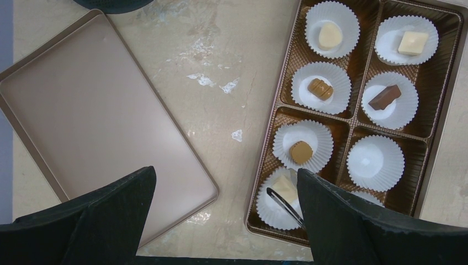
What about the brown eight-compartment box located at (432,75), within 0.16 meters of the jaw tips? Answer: no
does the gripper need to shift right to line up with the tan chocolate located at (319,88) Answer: yes
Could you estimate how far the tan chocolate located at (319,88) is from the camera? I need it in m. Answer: about 0.320 meters
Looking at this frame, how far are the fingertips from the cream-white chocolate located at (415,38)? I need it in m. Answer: about 0.322 meters
